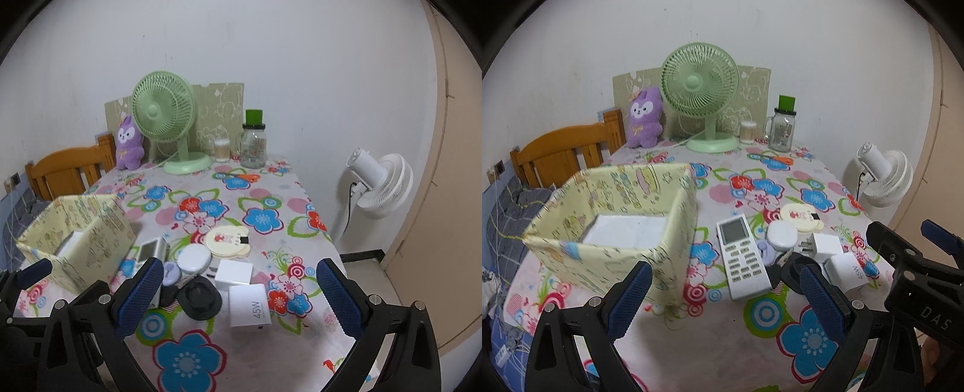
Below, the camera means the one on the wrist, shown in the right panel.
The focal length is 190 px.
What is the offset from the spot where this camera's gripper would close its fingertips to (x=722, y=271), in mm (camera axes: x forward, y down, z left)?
(93, 41, 3)

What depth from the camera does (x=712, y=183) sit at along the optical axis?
38.8 centimetres

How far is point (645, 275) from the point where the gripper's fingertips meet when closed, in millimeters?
57

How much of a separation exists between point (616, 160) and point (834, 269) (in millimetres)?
611

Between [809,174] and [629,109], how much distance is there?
2.074 ft

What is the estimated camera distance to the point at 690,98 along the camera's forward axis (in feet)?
1.307

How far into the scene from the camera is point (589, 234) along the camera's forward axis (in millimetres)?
245

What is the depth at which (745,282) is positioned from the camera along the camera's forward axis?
0.187 meters

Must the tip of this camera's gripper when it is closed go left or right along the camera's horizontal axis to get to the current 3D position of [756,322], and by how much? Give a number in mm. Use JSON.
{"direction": "right", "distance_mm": 34}

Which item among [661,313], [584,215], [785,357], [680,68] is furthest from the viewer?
[680,68]

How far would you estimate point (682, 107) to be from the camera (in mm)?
431

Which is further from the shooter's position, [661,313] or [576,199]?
[576,199]

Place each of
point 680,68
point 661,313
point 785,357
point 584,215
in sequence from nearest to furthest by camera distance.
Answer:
1. point 785,357
2. point 661,313
3. point 584,215
4. point 680,68

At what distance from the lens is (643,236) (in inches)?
9.84

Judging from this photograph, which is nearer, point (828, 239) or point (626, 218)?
point (828, 239)

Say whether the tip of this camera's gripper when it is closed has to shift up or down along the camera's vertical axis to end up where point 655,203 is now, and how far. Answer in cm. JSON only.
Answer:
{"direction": "up", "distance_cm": 4.5}

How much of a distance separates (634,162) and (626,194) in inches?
10.38

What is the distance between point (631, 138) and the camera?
1.793 ft

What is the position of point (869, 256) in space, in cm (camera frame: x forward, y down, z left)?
(23.5, 7.7, -24.4)

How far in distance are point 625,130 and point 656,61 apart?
29.9cm

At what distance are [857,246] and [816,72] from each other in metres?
0.635

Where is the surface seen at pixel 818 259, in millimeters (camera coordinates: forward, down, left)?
(228, 67, -131)

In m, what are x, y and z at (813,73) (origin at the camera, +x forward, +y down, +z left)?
(0.491, -0.515, -0.332)

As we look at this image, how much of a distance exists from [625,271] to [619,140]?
66.2cm

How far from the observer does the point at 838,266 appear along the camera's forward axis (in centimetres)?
20.0

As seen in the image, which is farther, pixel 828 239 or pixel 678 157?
pixel 678 157

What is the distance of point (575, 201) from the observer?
0.223 m
